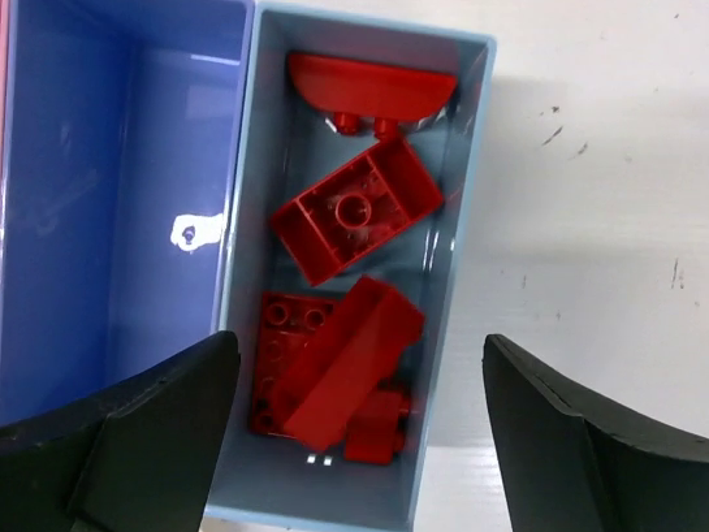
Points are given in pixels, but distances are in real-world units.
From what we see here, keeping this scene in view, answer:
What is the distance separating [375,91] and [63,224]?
5.03 inches

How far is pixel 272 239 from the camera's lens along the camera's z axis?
213 mm

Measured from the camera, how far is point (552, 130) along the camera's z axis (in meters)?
0.22

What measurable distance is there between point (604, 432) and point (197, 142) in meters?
0.20

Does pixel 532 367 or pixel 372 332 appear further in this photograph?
pixel 372 332

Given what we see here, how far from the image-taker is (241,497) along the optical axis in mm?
176

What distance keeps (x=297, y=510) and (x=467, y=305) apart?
115 mm

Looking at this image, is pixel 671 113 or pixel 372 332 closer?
pixel 372 332

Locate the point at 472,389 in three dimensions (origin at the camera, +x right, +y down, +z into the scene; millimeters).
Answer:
(56, 58, 237)

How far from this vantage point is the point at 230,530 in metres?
0.25

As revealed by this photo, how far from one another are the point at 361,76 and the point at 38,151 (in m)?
0.12

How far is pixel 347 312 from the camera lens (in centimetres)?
20.2

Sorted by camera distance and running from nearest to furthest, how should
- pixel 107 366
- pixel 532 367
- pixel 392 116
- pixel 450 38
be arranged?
1. pixel 532 367
2. pixel 450 38
3. pixel 392 116
4. pixel 107 366

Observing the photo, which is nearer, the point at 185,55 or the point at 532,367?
the point at 532,367

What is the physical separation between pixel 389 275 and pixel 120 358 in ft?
0.43

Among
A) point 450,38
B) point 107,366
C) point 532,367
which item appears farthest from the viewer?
point 107,366

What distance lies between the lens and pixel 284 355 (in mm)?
216

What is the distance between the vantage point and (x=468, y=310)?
0.23 metres

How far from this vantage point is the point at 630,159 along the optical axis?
0.734 feet

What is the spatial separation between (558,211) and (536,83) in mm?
57

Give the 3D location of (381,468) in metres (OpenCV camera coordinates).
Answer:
(0.011, 0.083, 0.206)

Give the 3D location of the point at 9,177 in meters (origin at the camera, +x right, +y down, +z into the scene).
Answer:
(-0.110, -0.028, 0.167)

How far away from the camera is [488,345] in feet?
0.46
